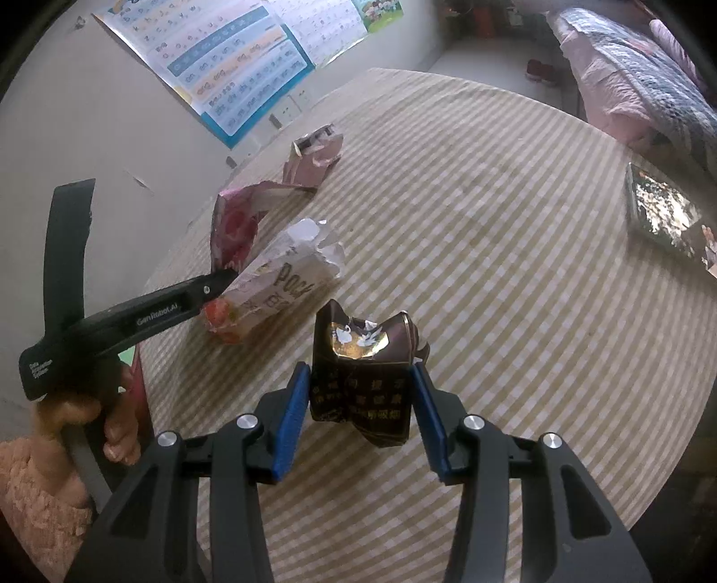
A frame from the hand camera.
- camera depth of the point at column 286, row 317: 7.8 inches
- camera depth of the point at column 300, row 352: 7.2 inches
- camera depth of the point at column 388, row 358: 4.1 inches
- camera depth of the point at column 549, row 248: 5.5 inches
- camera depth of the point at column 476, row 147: 7.5 inches
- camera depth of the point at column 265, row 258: 6.6 inches
